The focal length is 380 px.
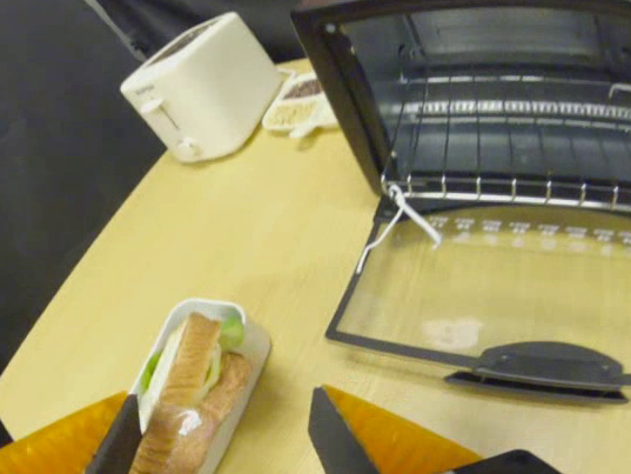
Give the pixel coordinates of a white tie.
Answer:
[430,231]

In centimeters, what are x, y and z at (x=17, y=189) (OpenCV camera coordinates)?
(-56.7, -11.7, 57.7)

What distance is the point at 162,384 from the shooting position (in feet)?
0.44

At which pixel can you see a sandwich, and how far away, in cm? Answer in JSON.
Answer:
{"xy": [190, 405], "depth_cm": 13.2}

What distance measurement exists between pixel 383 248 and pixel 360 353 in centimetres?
9.7

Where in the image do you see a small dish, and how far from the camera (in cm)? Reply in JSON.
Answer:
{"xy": [299, 104], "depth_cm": 45.9}

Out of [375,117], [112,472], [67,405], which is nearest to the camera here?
[112,472]

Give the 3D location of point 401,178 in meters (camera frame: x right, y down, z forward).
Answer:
(0.066, -0.050, 0.282)

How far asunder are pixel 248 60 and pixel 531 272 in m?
0.41

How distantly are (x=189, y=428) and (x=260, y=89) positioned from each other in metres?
0.45

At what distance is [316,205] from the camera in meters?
0.36

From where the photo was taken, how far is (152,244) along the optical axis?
425 millimetres

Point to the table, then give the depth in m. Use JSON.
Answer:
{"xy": [275, 253], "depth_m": 0.339}

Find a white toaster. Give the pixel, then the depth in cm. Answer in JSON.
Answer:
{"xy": [202, 87], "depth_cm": 38.1}

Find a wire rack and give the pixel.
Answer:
[539, 193]

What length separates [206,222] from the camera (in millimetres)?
411

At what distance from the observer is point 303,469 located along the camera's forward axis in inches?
7.68

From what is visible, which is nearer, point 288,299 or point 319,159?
point 288,299

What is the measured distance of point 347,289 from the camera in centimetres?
26.3

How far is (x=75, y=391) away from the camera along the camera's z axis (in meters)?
0.30

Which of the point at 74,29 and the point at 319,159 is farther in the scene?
the point at 74,29

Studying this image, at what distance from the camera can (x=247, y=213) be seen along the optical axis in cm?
39.4

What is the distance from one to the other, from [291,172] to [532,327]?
297 mm
